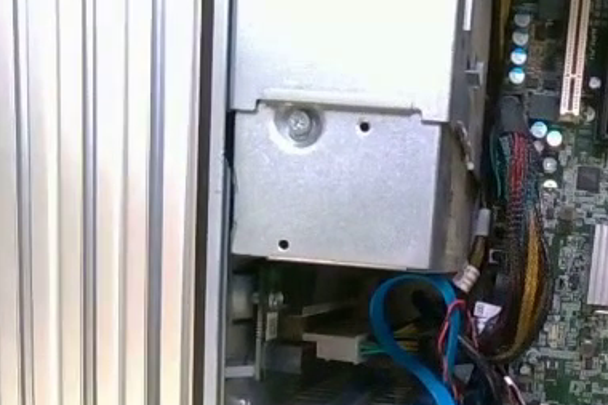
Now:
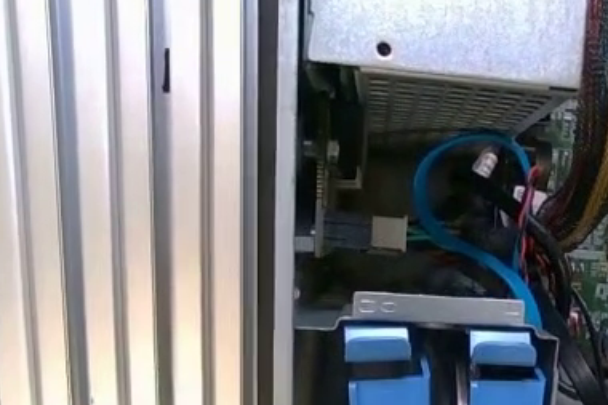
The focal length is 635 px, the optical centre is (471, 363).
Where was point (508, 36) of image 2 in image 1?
[372, 232]
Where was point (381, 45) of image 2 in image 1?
[281, 242]
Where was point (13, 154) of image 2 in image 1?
[117, 262]
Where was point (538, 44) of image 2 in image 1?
[395, 237]
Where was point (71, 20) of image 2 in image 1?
[163, 163]
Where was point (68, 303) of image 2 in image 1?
[147, 374]
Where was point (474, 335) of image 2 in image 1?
out of view
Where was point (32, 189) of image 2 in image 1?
[128, 288]
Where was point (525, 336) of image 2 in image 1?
out of view
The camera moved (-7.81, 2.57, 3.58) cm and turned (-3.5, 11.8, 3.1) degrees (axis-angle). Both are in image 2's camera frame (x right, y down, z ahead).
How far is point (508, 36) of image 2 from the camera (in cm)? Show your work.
Match in image 1: (372, 232)
Lens distortion: small
Without the rotation = (372, 232) rotated by (3.5, -11.8, -3.1) degrees = (220, 192)
Parallax in x = 220 − 508 = -288 px
Pixels from centre = 220 − 471 = -251 px
Depth = (focal length × move right − pixels from centre × move ahead) / parallax = (635 × (-7.81) − (-251) × 3.58) / (-288) = (-4959.35 − (-898.58)) / (-288) = -4060.77 / (-288) = 14.1 cm
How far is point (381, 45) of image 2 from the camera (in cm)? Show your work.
Match in image 1: (281, 242)
Lens distortion: small
Without the rotation = (281, 242) rotated by (3.5, -11.8, -3.1) degrees = (115, 203)
Parallax in x = 115 − 381 = -266 px
Pixels from centre = 115 − 471 = -356 px
Depth = (focal length × move right − pixels from centre × move ahead) / parallax = (635 × (-7.81) − (-356) × 3.58) / (-266) = (-4959.35 − (-1274.48)) / (-266) = -3684.87 / (-266) = 13.9 cm
